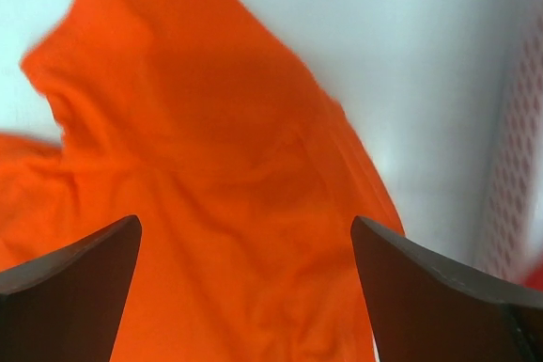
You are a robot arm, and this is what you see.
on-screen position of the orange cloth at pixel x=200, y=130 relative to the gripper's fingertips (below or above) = above
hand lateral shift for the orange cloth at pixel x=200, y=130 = left 3.1 centimetres
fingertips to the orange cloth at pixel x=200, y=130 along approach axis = 11.1 centimetres
